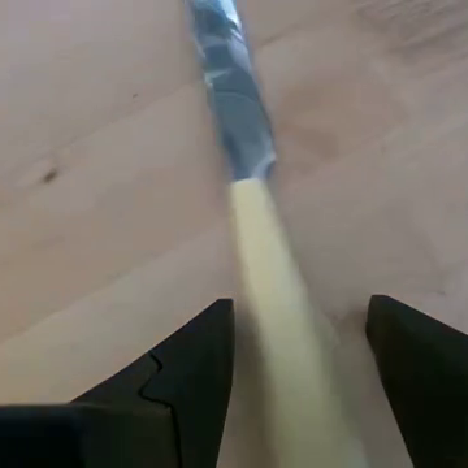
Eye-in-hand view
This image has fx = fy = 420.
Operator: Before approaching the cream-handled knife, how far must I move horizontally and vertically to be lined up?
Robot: right: 0.3 centimeters and down: 2.4 centimeters
